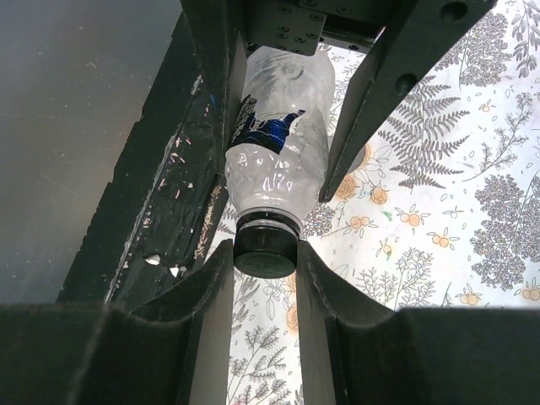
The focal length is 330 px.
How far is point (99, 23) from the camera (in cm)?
44.4
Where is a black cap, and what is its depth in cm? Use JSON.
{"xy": [265, 248], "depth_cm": 13.8}
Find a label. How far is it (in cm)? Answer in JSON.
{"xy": [268, 134], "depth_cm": 15.7}
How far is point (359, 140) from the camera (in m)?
0.16
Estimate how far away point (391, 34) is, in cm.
12.3
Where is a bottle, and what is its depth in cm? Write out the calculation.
Position in the image: (276, 156)
Edge pixels: (226, 158), (327, 167)
Apparent size = √((327 - 226)² + (167 - 158)²) = 101 px
Physical size ≈ 5.1 cm
Depth = focal length × physical size / apparent size = 330 × 5.1 / 101 = 16.7 cm
